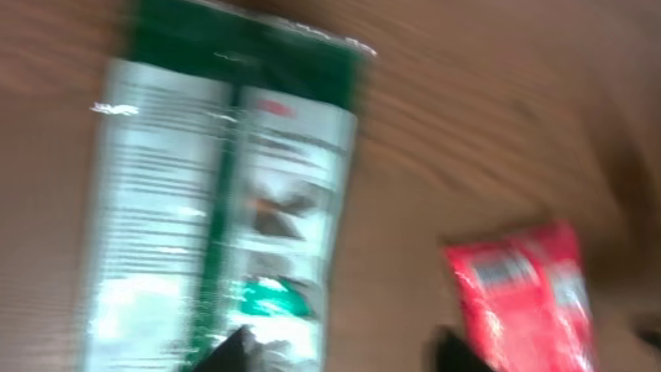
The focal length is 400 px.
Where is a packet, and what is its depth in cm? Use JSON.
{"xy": [227, 106], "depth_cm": 23.0}
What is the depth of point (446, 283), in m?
0.30
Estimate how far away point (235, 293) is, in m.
0.23
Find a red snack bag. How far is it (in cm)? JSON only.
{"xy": [518, 273], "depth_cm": 28.0}
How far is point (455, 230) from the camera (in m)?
0.30
